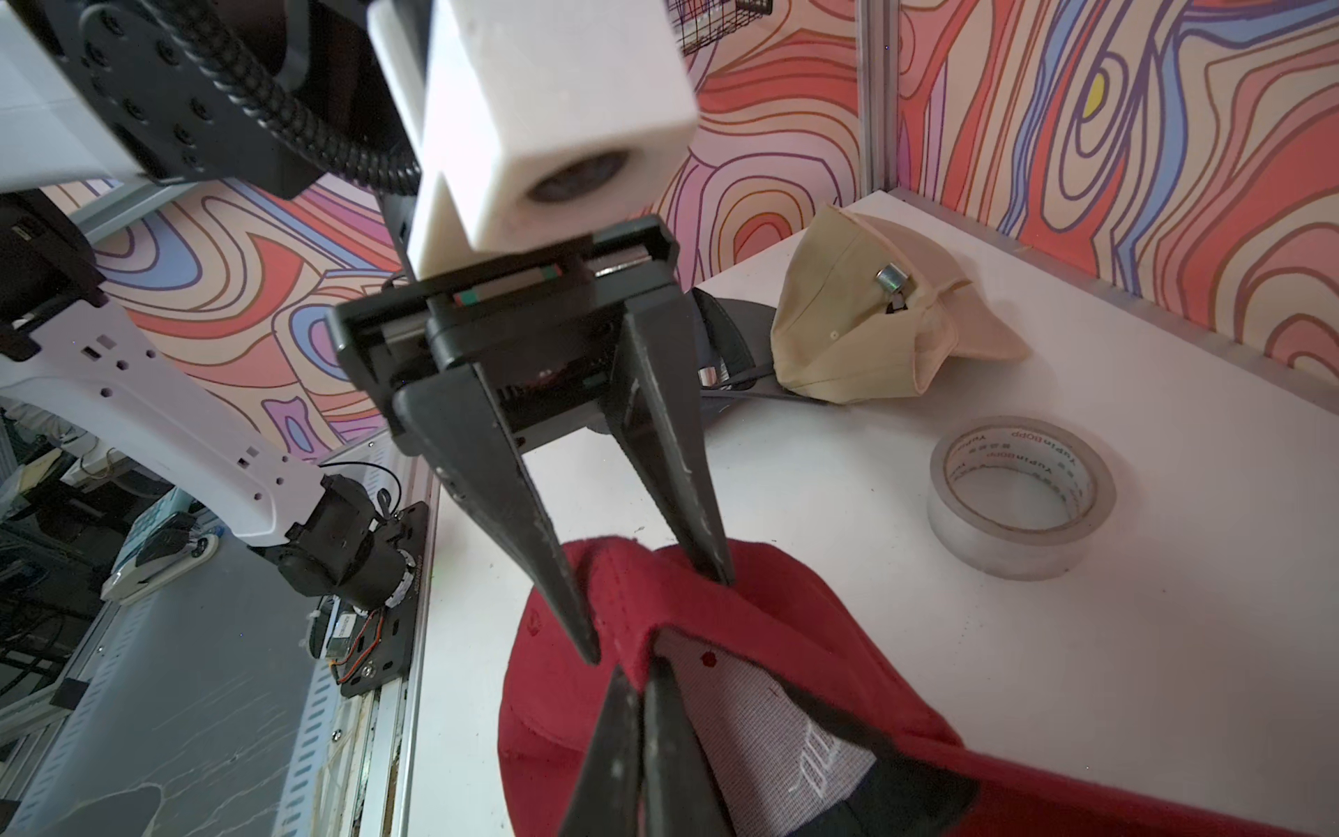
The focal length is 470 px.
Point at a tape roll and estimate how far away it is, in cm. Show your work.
Position in the image: (1025, 446)
Edge pixels: (1017, 579), (1026, 417)
Span in the image = sqrt((1026 - 1017)^2 + (579 - 417)^2) = 162 px
Real span: about 10.9 cm
Depth = focal length * real span / span in the image = 470 * 10.9 / 162 = 31.6 cm
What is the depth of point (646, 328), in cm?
14.4
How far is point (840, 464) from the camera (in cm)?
42.2
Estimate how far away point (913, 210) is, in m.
0.610
